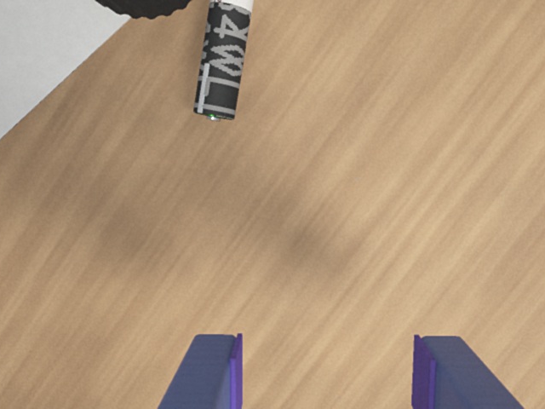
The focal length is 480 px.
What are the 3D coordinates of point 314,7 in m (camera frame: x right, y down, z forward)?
(0.015, -0.069, 0.168)

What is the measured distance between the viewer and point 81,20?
17.2 centimetres

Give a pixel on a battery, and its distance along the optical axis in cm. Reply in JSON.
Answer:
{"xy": [222, 59], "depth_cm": 15.8}

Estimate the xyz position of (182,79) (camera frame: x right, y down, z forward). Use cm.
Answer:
(-3.2, -4.5, 17.3)

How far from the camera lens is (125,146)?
17.8cm

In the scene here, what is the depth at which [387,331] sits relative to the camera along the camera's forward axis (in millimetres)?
180

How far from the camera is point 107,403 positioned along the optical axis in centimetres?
19.0

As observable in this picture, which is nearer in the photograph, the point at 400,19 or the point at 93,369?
the point at 400,19

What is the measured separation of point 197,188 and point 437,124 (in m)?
0.09

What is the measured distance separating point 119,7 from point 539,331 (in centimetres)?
18.8

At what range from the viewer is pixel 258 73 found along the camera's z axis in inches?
6.75

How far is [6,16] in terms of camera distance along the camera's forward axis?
174 mm

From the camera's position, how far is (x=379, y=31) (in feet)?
0.55

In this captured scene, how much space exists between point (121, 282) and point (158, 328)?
22mm

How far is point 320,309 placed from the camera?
180 millimetres

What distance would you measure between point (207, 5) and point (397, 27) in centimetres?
6.7
